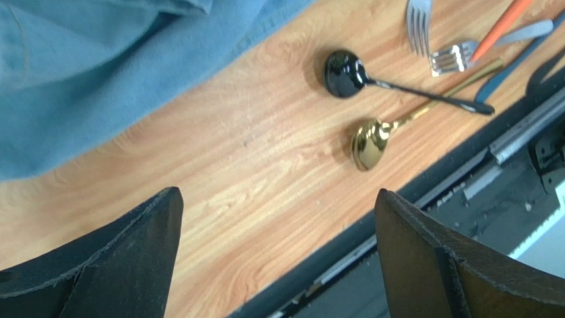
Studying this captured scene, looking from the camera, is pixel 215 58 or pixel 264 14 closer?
pixel 215 58

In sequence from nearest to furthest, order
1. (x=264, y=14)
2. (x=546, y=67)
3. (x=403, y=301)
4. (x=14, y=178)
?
(x=403, y=301), (x=14, y=178), (x=264, y=14), (x=546, y=67)

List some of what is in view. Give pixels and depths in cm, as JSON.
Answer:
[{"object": "black spoon", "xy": [343, 73], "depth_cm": 33.2}, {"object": "gold spoon", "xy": [368, 143], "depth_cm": 35.1}, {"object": "silver fork", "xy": [419, 4], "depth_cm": 37.5}]

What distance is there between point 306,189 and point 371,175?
6.7 cm

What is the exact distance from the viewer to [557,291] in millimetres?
66

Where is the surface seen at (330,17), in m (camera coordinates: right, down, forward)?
(0.039, -0.114, 0.343)

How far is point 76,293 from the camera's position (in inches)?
2.85

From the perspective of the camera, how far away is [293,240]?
1.197 feet

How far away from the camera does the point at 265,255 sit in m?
0.36

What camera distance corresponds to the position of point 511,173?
46.9 cm

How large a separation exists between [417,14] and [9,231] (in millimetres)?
356

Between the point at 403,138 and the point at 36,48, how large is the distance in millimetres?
303

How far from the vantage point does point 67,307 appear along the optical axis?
0.07 m

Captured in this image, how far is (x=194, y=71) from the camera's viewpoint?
0.899ft

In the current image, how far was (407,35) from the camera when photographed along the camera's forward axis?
1.241 feet

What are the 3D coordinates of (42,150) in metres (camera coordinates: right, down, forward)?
(-0.141, -0.005, 0.249)

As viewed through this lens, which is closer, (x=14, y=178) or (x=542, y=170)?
(x=14, y=178)

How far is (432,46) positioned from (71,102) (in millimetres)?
307
